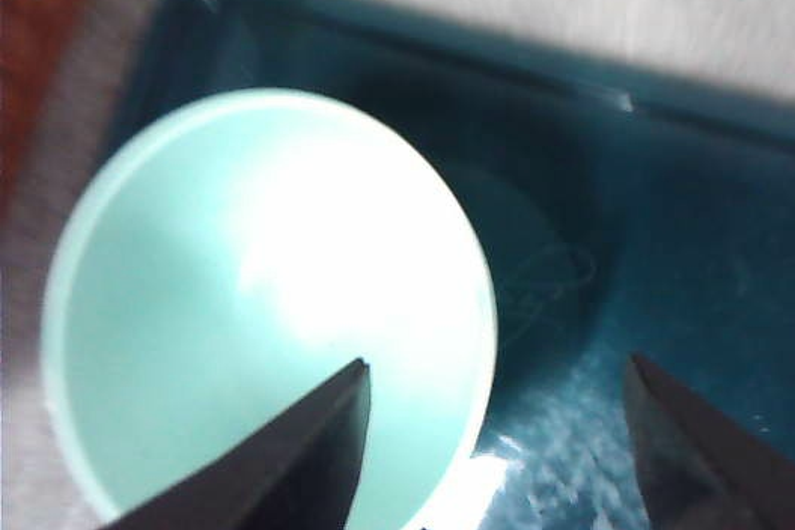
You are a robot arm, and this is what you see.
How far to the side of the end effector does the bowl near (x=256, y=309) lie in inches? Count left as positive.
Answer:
3.0
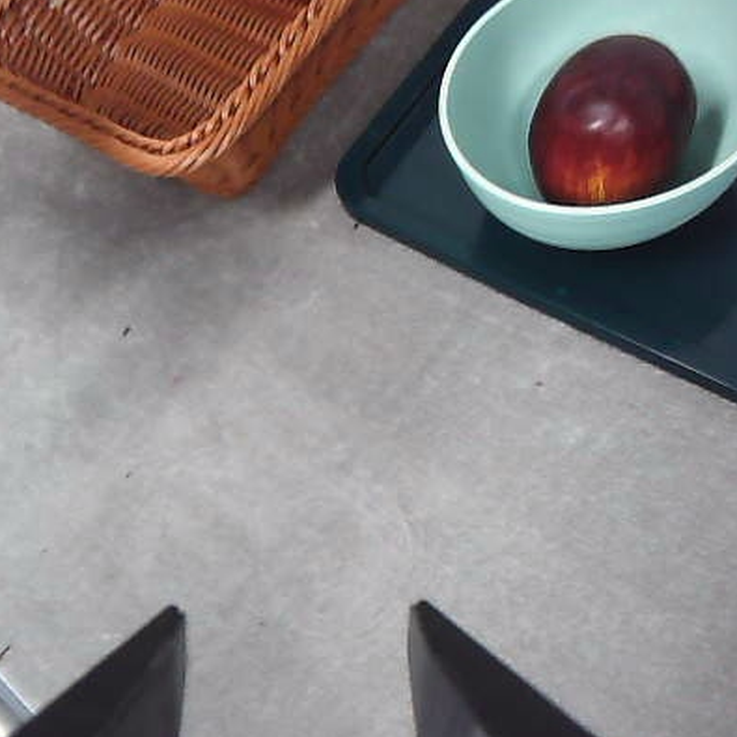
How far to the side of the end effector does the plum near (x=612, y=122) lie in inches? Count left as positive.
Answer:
-4.4
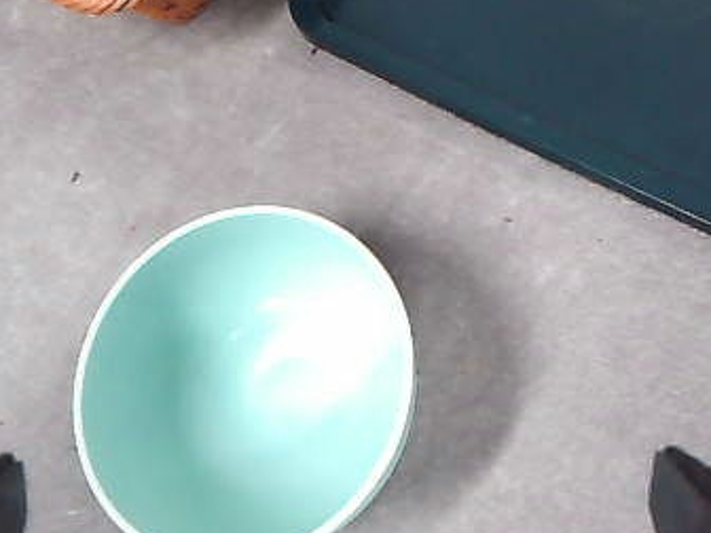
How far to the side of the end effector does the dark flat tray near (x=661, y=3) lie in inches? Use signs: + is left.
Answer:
-4.8
